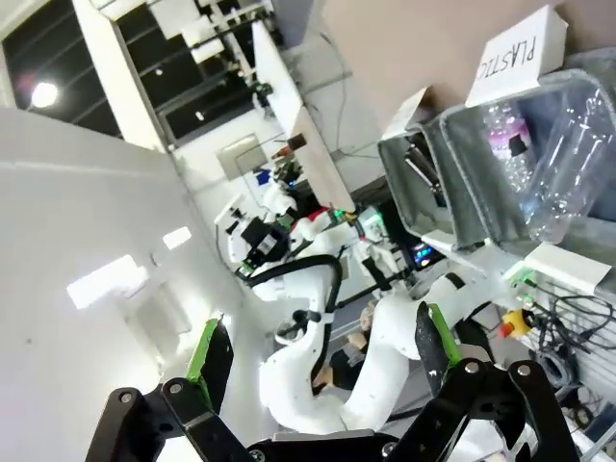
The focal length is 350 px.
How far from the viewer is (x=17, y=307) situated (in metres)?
1.354

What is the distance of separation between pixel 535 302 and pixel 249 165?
5.386 metres

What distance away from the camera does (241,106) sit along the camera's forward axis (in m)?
5.608

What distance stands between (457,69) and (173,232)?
416.0 centimetres

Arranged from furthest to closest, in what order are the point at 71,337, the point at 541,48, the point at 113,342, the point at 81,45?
the point at 81,45 → the point at 113,342 → the point at 71,337 → the point at 541,48

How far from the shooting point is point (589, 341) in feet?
1.884

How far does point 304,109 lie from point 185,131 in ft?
15.196

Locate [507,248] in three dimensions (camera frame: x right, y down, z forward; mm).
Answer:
(285, 16, 446)

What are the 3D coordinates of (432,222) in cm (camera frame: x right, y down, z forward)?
(27.2, -3.3, 73.4)

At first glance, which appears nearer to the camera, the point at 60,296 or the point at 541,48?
the point at 541,48

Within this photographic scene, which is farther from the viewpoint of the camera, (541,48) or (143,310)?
(143,310)

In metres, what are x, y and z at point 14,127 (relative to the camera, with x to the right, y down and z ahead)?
(-2.125, -0.798, 1.791)

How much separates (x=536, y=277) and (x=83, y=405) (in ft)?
6.799

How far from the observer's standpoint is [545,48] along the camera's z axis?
0.225 m

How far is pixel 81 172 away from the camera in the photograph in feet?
8.501

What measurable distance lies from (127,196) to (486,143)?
3640mm

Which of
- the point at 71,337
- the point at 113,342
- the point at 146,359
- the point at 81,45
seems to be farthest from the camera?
the point at 81,45

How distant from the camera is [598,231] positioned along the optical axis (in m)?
0.322

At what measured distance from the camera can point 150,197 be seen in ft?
13.022

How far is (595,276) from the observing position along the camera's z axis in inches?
11.15

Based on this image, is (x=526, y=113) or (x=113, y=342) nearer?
(x=526, y=113)

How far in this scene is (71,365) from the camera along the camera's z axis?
1546 millimetres

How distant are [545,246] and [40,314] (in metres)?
2.153
